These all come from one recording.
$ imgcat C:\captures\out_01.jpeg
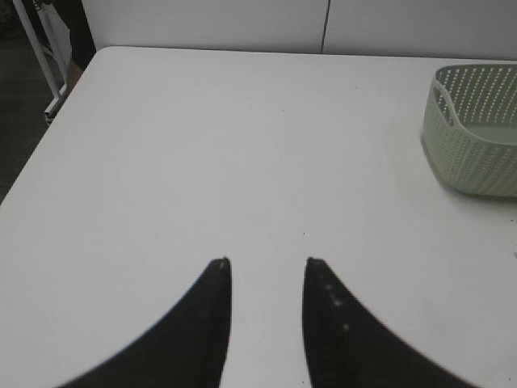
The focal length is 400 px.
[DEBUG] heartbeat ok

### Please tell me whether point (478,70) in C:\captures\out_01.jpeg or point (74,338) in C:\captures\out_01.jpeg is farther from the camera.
point (478,70) in C:\captures\out_01.jpeg

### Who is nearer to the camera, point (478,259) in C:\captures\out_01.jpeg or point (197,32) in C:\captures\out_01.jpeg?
point (478,259) in C:\captures\out_01.jpeg

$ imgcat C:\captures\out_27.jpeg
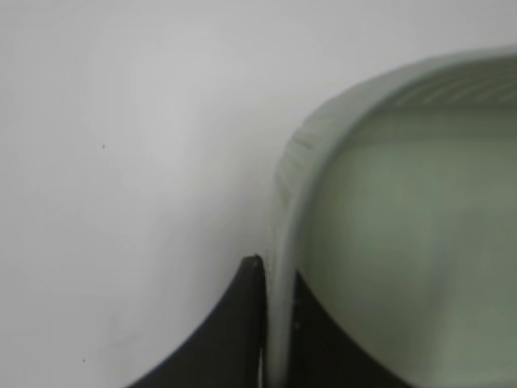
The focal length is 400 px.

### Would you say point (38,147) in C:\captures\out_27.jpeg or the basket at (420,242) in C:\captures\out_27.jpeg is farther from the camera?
point (38,147) in C:\captures\out_27.jpeg

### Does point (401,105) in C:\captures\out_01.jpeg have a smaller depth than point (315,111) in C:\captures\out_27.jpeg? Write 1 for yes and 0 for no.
0

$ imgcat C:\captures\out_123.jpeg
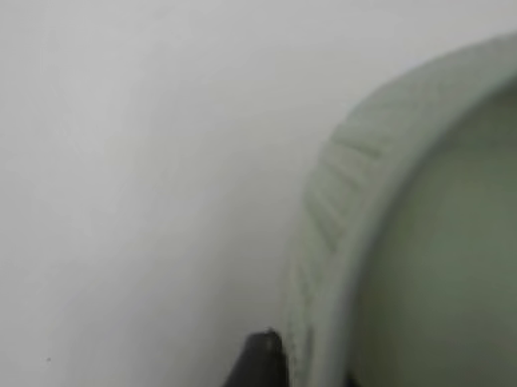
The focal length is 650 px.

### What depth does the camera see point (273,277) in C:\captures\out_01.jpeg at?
38.7 cm

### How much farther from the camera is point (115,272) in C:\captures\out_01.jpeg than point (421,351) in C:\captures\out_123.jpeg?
20.5 cm

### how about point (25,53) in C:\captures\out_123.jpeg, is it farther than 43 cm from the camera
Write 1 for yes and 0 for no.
0

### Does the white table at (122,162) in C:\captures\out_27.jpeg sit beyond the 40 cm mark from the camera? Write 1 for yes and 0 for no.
0

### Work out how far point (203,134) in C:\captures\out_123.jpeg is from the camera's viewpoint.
22.1 cm

